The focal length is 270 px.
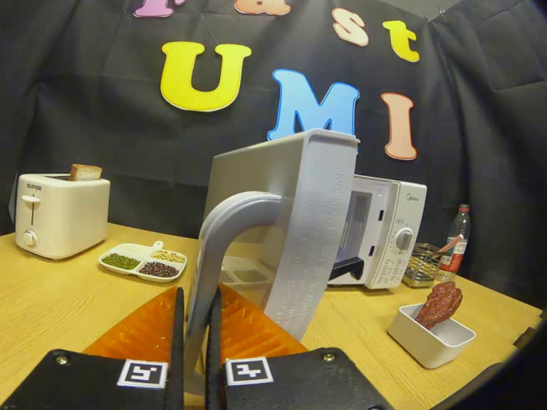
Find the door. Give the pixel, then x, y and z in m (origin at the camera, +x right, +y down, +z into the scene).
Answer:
(299,220), at (0.013, 0.008, 0.129)

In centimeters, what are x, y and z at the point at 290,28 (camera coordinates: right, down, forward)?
(12.3, -76.6, 86.1)

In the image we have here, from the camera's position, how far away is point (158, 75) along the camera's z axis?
77.3cm

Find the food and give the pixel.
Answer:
(439, 303)

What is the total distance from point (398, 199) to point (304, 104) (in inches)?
22.21

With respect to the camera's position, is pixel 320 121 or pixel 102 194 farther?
pixel 320 121

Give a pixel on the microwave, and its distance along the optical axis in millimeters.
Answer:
(388, 236), 468 millimeters

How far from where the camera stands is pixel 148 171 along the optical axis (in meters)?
0.785

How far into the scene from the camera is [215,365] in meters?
0.076

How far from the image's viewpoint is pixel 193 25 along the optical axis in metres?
0.793

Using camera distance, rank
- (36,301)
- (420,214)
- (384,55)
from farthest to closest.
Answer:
(384,55)
(420,214)
(36,301)

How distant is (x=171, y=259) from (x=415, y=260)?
0.552m

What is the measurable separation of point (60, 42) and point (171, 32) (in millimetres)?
454

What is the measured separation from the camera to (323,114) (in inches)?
34.75

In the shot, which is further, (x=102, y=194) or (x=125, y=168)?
(x=125, y=168)

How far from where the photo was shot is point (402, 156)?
0.949 m

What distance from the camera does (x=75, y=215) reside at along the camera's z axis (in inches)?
15.82

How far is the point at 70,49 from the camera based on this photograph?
650mm

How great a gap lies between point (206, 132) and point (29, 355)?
807 millimetres

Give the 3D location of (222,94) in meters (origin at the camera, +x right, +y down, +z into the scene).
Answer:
(-0.150, -0.414, 0.821)
